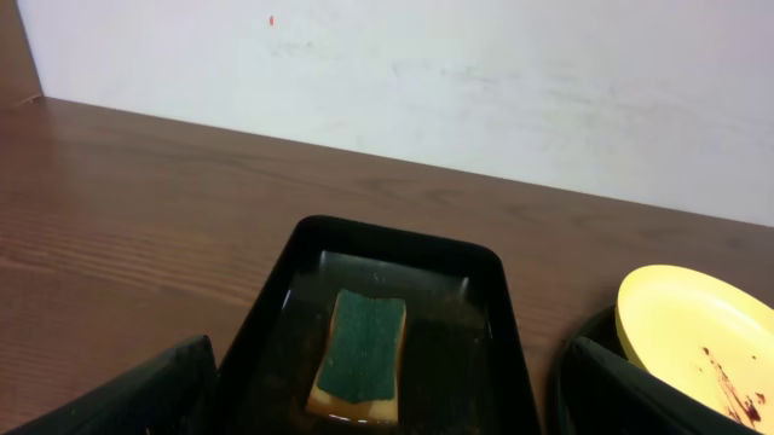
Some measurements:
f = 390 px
Which way is the sponge from the fingertips, left or right, and how far? (in inches)
Left 0.9 inches

Which way is the rectangular tray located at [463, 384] from the hand, and how far along each of the hand's axes? (in inches)
Right 2.1 inches / down 6.2 inches / forward 5.1 inches

the yellow plate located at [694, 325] less than 6.7 inches from the end effector fingertips
Write 1 for yes and 0 for no.
0

Please tell me if, in the camera image, the end effector must shift up or down to be aimed at the sponge.
Down

